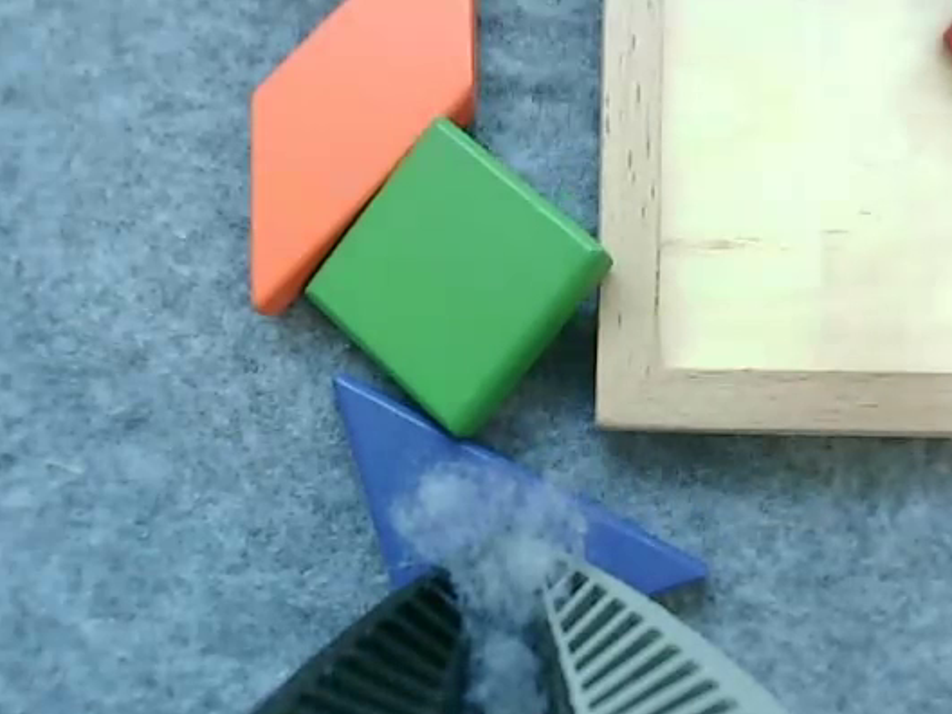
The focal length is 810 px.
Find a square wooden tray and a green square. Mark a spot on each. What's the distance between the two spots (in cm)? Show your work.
Square wooden tray: at (859, 246), depth ≈ 13.0 cm
Green square: at (455, 278), depth ≈ 11.9 cm
Offset across the image ≈ 6.3 cm
Depth offset = 13.0 − 11.9 = 1.1 cm
Distance = √(offset across the image² + depth offset²) = √(6.3² + 1.1²) = 6.4 cm
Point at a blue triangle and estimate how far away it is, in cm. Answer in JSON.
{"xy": [399, 444], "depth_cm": 12.4}
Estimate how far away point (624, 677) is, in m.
0.09
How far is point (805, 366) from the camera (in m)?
0.13
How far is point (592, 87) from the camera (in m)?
0.14
